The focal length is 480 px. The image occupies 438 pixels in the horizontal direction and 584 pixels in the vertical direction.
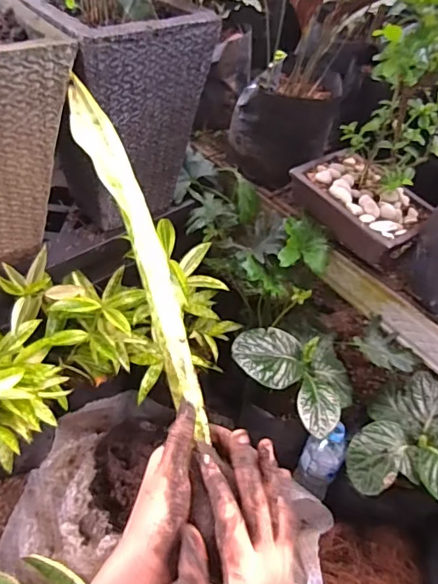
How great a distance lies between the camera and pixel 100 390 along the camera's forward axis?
90.9 cm

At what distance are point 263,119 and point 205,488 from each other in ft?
2.288

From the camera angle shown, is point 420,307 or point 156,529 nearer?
point 156,529

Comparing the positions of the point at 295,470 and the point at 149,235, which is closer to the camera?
the point at 149,235

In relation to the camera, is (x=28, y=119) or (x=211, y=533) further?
(x=28, y=119)

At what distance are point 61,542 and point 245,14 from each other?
1.088 m

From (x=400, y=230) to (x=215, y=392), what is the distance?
0.519 meters

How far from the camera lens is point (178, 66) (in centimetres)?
67.6

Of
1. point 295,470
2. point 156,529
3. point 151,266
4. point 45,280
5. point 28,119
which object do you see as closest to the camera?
point 156,529

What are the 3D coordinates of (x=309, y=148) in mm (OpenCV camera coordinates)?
(179, -287, 936)

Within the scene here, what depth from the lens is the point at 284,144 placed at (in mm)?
914

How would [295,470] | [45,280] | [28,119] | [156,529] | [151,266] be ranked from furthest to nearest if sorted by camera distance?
[295,470] → [45,280] → [28,119] → [151,266] → [156,529]

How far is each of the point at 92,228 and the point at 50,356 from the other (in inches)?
9.61

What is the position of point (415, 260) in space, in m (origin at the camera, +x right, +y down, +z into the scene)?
(0.321, -0.054, 0.789)

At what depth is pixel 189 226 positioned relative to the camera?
0.914 metres

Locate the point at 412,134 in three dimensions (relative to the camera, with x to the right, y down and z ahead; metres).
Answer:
(0.322, -0.264, 0.785)

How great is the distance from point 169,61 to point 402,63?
346 mm

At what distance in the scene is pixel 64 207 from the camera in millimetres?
888

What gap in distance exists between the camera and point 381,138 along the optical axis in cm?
84.3

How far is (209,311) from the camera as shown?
0.931 metres

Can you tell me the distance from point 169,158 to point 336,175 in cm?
30.7

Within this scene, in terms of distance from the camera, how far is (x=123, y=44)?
0.592 m

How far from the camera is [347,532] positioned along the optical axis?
0.839 metres
